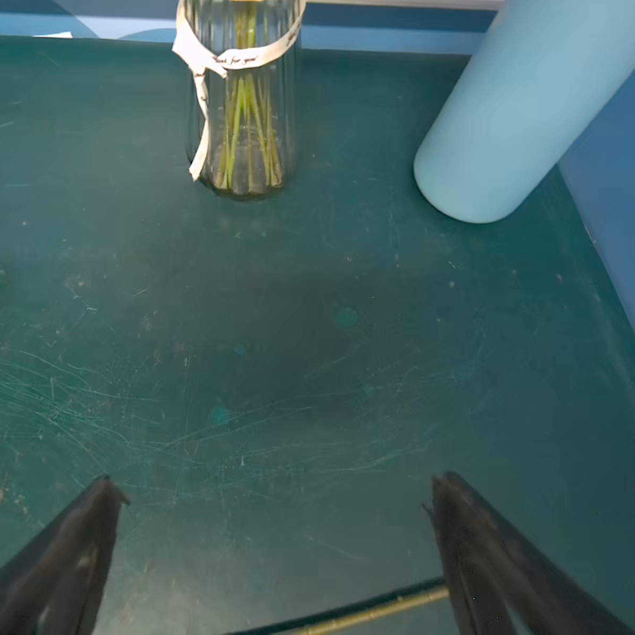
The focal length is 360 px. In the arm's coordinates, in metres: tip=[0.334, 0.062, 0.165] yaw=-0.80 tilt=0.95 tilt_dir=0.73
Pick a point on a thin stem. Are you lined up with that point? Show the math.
Thin stem: pixel (384, 611)
Going straight down, the gripper lands at: (263, 505)
Offset right in the picture: about 0.072 m
Offset up in the picture: about -0.051 m
Picture right, in the arm's axes = (cos(yaw), sin(yaw)) = (cos(-0.80), sin(-0.80)) = (0.697, -0.717)
Picture up, in the arm's axes = (-sin(yaw), cos(yaw)) = (0.717, 0.697)
Move = offset right * picture right + offset up * picture up = 0.072 * (0.697, -0.717) + (-0.051) * (0.717, 0.697) = (0.014, -0.087) m
Target = tip + move = (0.334, 0.062) + (0.014, -0.087) = (0.348, -0.025) m
Length of the move = sqrt(0.014^2 + (-0.087)^2) = 0.088 m
Lined up (within 0.02 m)? 0.088 >= 0.02, so no
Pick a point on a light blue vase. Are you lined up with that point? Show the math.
Light blue vase: pixel (518, 110)
Going straight down, the gripper lands at: (263, 505)
Offset right in the picture: about 0.167 m
Offset up in the picture: about 0.224 m
Picture right, in the arm's axes = (cos(yaw), sin(yaw)) = (cos(-0.80), sin(-0.80)) = (0.697, -0.717)
Picture up, in the arm's axes = (-sin(yaw), cos(yaw)) = (0.717, 0.697)
Move = offset right * picture right + offset up * picture up = 0.167 * (0.697, -0.717) + 0.224 * (0.717, 0.697) = (0.277, 0.036) m
Target = tip + move = (0.334, 0.062) + (0.277, 0.036) = (0.611, 0.098) m
Length of the move = sqrt(0.277^2 + 0.036^2) = 0.279 m
Lined up (within 0.02 m)? 0.279 >= 0.02, so no
